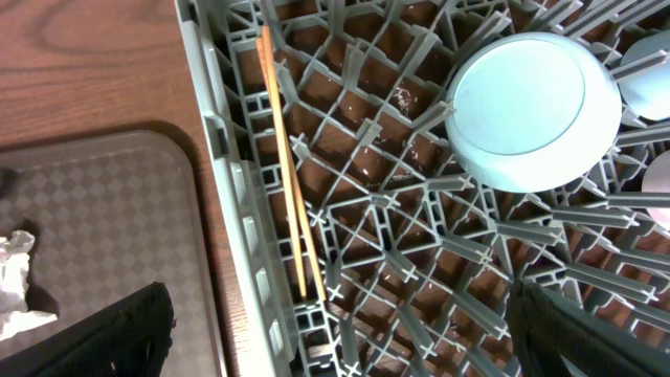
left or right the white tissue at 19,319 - Left
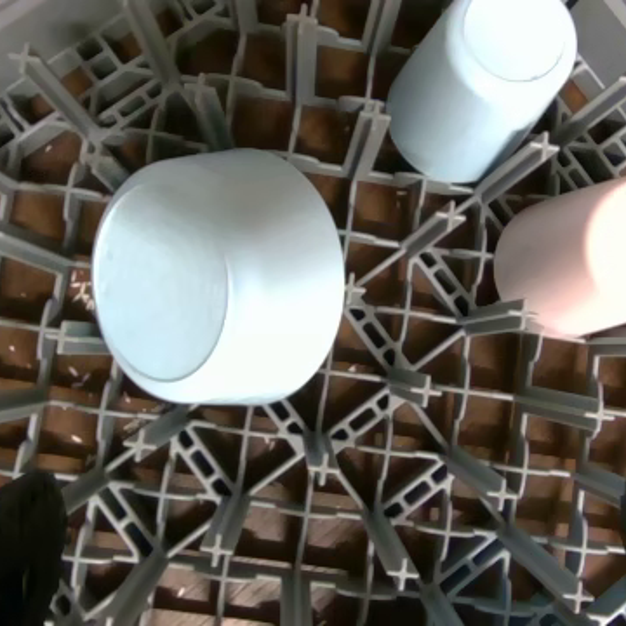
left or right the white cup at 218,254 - Left
